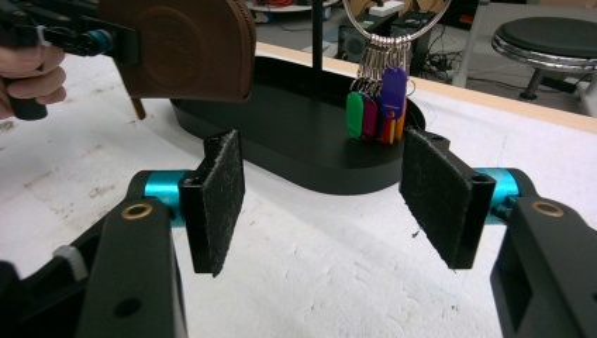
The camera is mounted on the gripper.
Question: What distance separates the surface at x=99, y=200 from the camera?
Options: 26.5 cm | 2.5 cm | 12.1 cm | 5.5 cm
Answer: 26.5 cm

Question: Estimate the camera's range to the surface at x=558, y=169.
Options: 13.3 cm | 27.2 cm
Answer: 27.2 cm

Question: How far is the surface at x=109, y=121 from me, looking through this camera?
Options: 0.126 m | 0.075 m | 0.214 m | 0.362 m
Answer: 0.362 m

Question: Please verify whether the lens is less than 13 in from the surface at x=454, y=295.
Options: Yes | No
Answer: Yes

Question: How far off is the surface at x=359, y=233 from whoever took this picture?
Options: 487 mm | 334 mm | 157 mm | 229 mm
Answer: 229 mm

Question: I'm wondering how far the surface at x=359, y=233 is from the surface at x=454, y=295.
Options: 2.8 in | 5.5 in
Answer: 2.8 in

